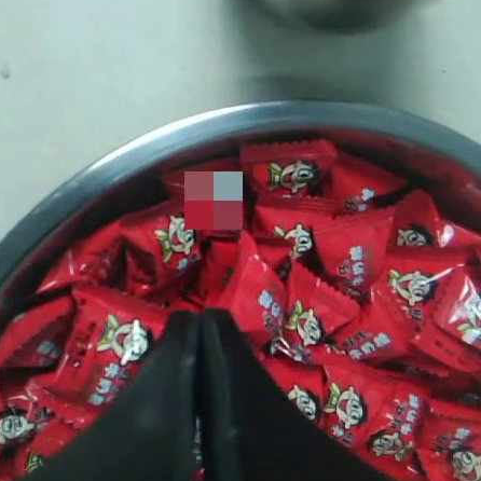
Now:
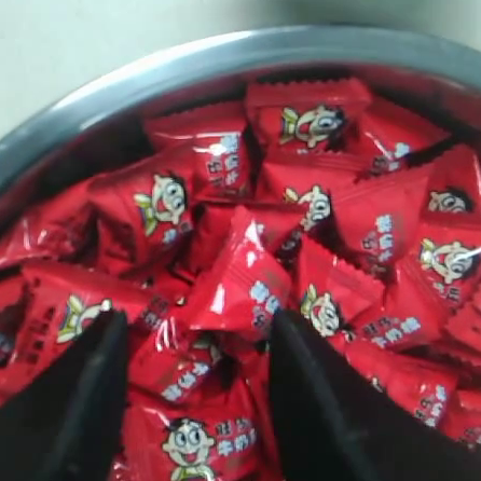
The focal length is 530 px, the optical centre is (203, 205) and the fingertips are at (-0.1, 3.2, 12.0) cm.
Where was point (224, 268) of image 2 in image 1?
[238, 281]
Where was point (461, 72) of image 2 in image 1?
[410, 134]
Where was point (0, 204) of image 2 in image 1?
[52, 239]
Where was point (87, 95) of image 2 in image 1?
[119, 155]
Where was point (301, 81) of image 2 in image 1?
[282, 142]
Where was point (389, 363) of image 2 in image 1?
[365, 374]
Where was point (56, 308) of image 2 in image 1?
[97, 323]
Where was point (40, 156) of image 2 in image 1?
[84, 202]
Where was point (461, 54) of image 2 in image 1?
[407, 120]
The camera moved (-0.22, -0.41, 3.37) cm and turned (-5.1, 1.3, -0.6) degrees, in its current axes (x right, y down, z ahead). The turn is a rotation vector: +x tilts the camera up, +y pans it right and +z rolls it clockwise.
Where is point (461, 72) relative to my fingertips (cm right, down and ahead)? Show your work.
Match in image 1: (410, 134)
Lens distortion: small
With the camera's turn undone = (410, 134) rotated by (5.1, -1.3, 0.6) degrees = (400, 88)
Disparity in x = 400 - 461 = -61 px
Pixels from centre = 400 - 203 = 197 px
Depth = (focal length × move right - pixels from centre × move ahead) / disparity = (530 × (-0.22) - 197 × 3.37) / (-61) = (-116.6 - 663.89) / (-61) = -780.49 / (-61) = 12.8 cm
Right of the camera = (x - centre x) × depth / focal length = (461 - 203) × 12.8 / 530 = 6.2 cm
Down from the camera = (y - centre y) × depth / focal length = (72 - 205) × 12.8 / 530 = -3.2 cm
Offset = (right, down, depth) - fingertips = (6.2, -3.2, 12.8) - (-0.1, 3.2, 12.0) = (6.3, -6.4, 0.8) cm
Would the fingertips close on that exact spot? no
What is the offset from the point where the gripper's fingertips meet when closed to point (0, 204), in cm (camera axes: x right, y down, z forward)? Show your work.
Match in image 1: (52, 239)
Lens distortion: small
With the camera's turn undone = (52, 239) rotated by (5.1, -1.3, 0.6) degrees = (39, 190)
Disparity in x = 39 - 0 = 39 px
Pixels from centre = 39 - 203 = -164 px
Depth = (focal length × move right - pixels from centre × move ahead) / disparity = (530 × (-0.22) - (-164) × 3.37) / 39 = (-116.6 - (-552.68)) / 39 = 436.08 / 39 = 11.2 cm
Right of the camera = (x - centre x) × depth / focal length = (0 - 203) × 11.2 / 530 = -4.3 cm
Down from the camera = (y - centre y) × depth / focal length = (204 - 205) × 11.2 / 530 = 0.0 cm
Offset = (right, down, depth) - fingertips = (-4.3, 0.0, 11.2) - (-0.1, 3.2, 12.0) = (-4.2, -3.2, -0.8) cm
Would the fingertips close on that exact spot? no
